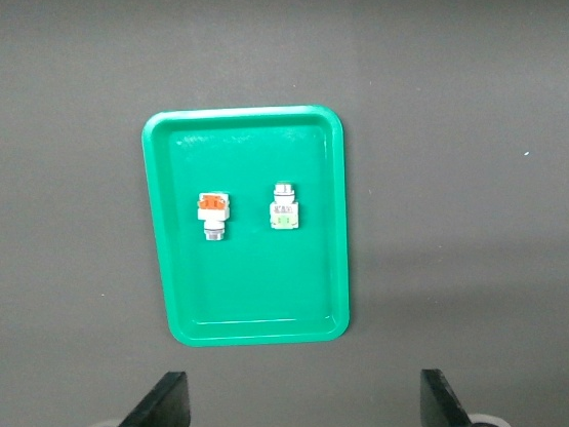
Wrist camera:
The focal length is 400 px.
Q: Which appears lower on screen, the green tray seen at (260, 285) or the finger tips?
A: the finger tips
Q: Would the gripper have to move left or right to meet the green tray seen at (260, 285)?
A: left
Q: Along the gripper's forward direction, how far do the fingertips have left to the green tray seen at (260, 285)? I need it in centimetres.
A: 43.1
